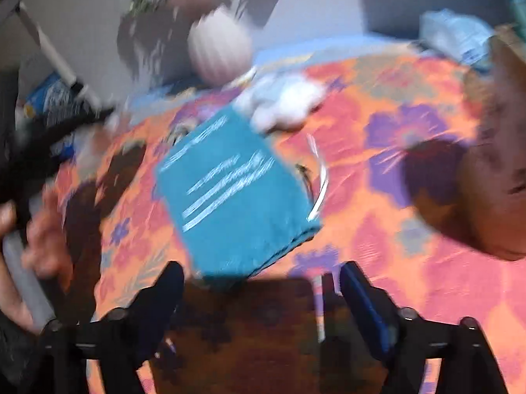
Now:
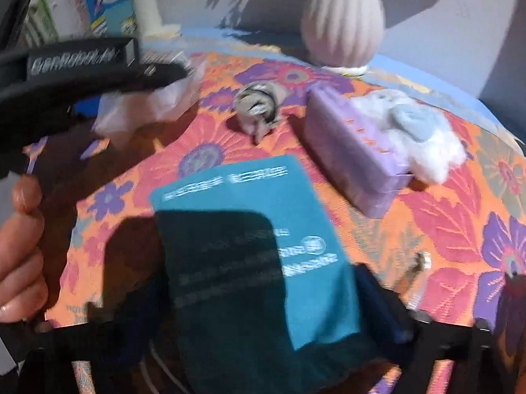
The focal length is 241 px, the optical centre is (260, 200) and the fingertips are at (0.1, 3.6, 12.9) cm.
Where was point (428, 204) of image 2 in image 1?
[307, 135]
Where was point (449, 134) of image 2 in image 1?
[299, 84]
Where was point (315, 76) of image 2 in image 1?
[217, 98]
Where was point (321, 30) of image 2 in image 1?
[203, 66]
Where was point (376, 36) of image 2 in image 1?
[244, 45]
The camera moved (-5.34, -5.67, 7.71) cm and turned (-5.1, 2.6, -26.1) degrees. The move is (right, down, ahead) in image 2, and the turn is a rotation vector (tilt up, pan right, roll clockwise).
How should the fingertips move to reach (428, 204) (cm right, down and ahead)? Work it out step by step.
In image 1: (307, 135)
Lens distortion: too large to triangulate
Depth by eye ≈ 13.3 cm
Right of the camera ≈ 11.2 cm
Down from the camera ≈ 0.2 cm
From the fingertips = (right, down, depth) - fingertips = (11.2, 0.2, 13.3) - (0.1, 3.6, 12.9) = (11.1, -3.4, 0.4) cm
Between the fingers? no
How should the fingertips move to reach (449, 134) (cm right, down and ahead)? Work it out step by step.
In image 1: (299, 84)
Lens distortion: too large to triangulate
Depth by eye ≈ 12.5 cm
Right of the camera ≈ 13.2 cm
Down from the camera ≈ -4.6 cm
From the fingertips = (right, down, depth) - fingertips = (13.2, -4.6, 12.5) - (0.1, 3.6, 12.9) = (13.1, -8.2, -0.4) cm
Between the fingers? no
